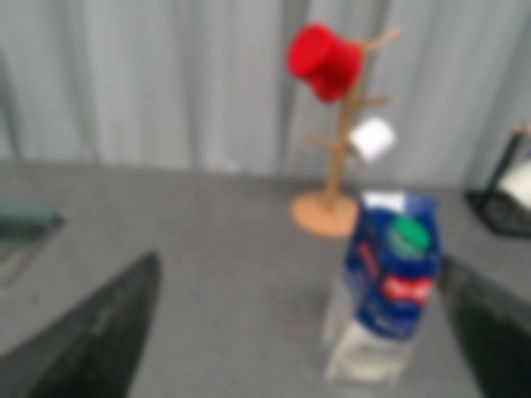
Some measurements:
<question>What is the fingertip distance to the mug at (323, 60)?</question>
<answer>About 13.8 inches from the mug at (323, 60).</answer>
